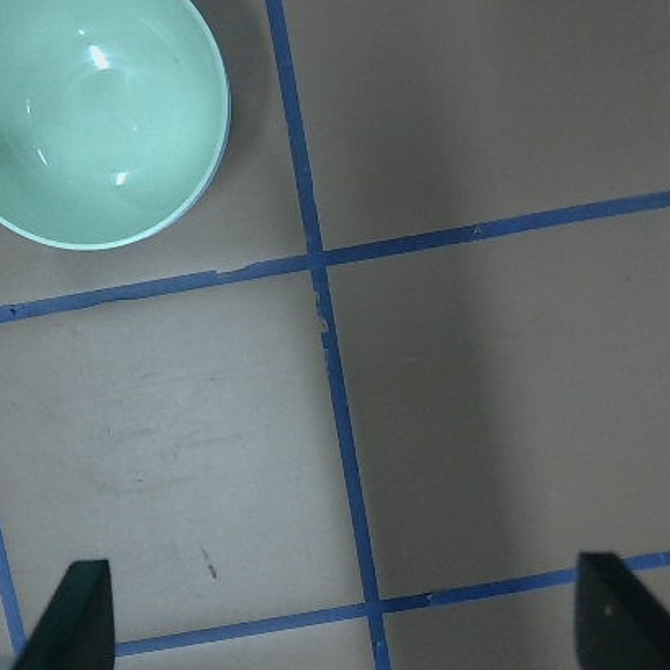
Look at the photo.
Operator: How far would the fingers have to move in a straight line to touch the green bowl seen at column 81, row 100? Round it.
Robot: 15 in.
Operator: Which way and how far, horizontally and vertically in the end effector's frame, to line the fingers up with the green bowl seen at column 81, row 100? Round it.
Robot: 5 in to the left, 6 in up.
